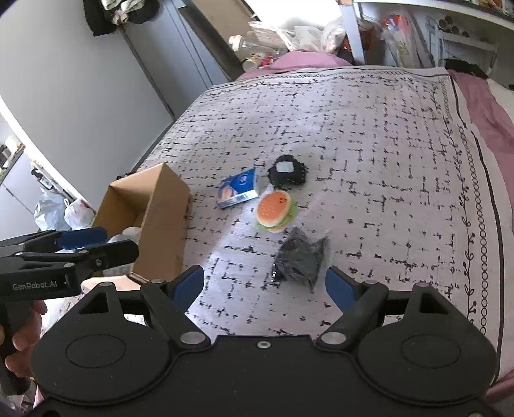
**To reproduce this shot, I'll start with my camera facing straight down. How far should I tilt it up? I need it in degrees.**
42°

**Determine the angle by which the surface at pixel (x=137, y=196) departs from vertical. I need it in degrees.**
0°

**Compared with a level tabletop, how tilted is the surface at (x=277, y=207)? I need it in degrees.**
4°

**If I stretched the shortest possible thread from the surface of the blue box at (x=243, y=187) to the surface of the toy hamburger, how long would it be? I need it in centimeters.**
3.6 cm

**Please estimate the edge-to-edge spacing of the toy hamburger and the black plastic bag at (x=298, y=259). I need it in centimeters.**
1.5 cm

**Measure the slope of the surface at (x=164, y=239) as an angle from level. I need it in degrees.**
89°

